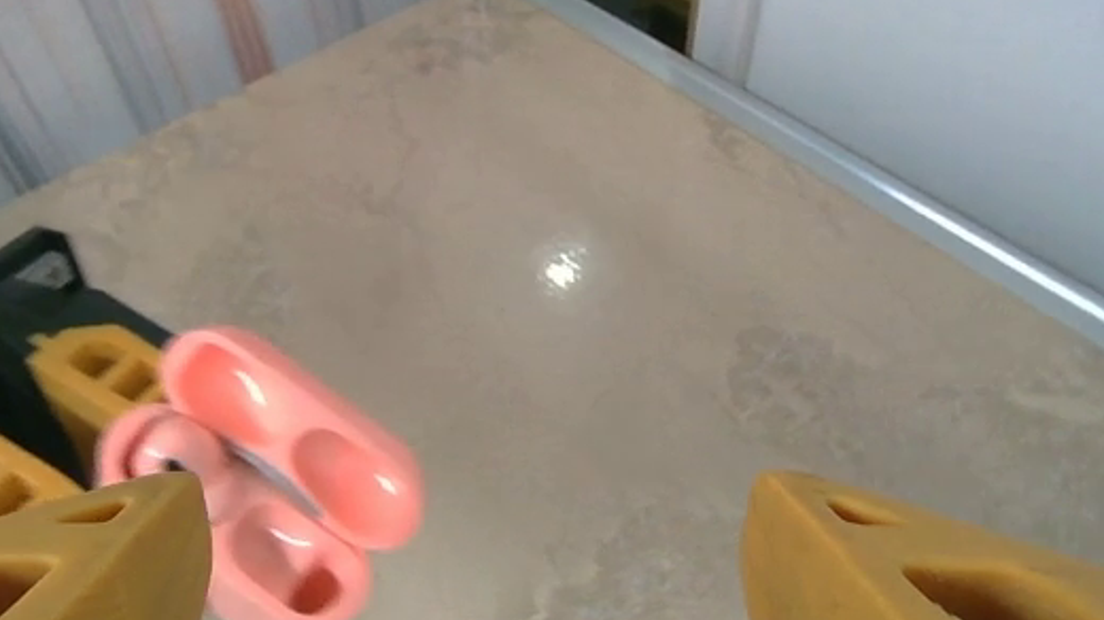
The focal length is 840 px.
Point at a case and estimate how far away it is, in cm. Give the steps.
Location: (281, 495)
Opposite edges: (155, 362), (370, 591)
Size in the image = sqrt((370 - 155)^2 + (591 - 362)^2) = 314 px
Real size: about 6.2 cm
Distance from the camera = focal length * real size / size in the image = 840 * 6.2 / 314 = 16.6 cm
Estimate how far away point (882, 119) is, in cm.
66.5
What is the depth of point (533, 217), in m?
0.597
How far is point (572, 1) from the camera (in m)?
0.785
